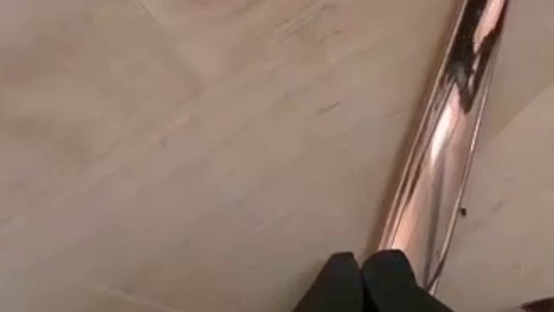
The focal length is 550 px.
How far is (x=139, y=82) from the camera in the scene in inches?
3.71

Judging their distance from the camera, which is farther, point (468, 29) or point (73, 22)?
point (468, 29)

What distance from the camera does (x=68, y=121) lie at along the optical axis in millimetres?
90

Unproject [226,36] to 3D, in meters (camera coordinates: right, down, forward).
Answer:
(-0.009, -0.021, 0.100)

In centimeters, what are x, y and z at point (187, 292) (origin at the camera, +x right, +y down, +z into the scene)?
(-1.4, 2.2, 8.8)

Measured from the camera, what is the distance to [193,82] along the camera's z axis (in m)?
0.097

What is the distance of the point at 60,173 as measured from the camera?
0.287 feet

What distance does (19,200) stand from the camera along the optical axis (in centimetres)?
8.5

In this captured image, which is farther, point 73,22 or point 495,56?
point 495,56

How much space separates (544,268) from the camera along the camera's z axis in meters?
0.112

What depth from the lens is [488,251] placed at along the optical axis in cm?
11.0

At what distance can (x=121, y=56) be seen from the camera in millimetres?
94

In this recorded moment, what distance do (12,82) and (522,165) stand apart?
99mm

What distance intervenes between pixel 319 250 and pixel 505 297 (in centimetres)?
4.3

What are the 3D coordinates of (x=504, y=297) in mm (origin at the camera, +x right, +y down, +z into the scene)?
(47, 29, 108)

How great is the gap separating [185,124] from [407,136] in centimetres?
4.3

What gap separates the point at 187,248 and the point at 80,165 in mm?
21

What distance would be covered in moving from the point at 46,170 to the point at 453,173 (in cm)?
7.5

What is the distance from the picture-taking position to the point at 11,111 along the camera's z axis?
0.088 meters
